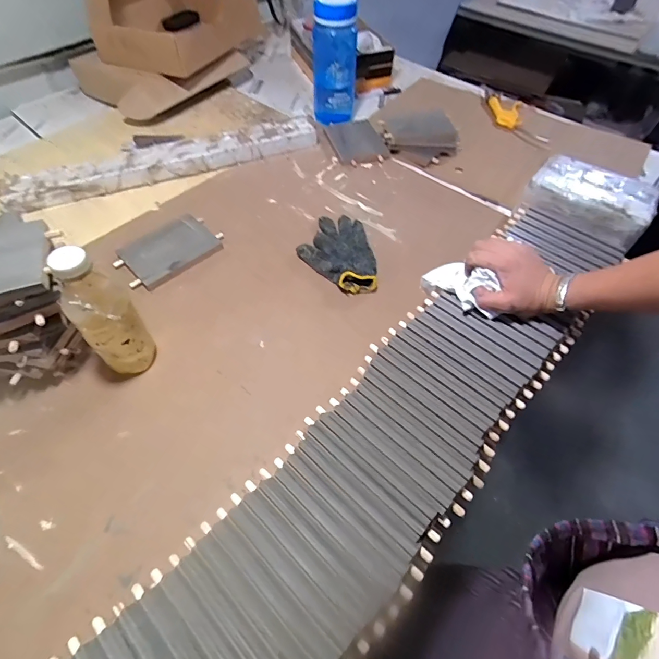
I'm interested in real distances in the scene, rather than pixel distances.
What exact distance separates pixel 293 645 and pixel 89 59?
1.34 metres

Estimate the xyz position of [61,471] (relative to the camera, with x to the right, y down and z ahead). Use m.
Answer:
(-0.343, 0.182, 0.503)

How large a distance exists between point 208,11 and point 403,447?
1.47 meters

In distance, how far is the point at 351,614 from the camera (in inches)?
13.53

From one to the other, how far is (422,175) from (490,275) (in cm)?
47.3

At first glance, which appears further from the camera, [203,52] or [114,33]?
[203,52]

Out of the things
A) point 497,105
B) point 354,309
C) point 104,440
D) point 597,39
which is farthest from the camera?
point 597,39

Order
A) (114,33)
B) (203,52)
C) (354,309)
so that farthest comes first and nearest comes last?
(203,52) → (114,33) → (354,309)

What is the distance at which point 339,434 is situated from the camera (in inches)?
17.21

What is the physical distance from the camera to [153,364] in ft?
1.93

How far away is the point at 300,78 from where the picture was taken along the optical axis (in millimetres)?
1265

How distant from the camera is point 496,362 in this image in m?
0.49

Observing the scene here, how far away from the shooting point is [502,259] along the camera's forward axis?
19.38 inches

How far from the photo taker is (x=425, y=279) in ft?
1.93

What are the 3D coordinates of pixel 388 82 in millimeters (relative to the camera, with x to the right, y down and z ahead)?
(174, -729, 1159)

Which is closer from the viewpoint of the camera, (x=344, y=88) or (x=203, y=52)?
(x=344, y=88)

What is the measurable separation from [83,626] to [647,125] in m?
2.67

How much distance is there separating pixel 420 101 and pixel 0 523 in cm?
136.3

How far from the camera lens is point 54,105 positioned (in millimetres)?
1041

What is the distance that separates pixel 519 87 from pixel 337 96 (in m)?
1.27

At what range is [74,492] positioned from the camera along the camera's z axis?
1.613ft

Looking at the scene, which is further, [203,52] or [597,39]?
[597,39]

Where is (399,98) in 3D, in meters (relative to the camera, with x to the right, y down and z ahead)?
(0.207, -0.687, 1.169)
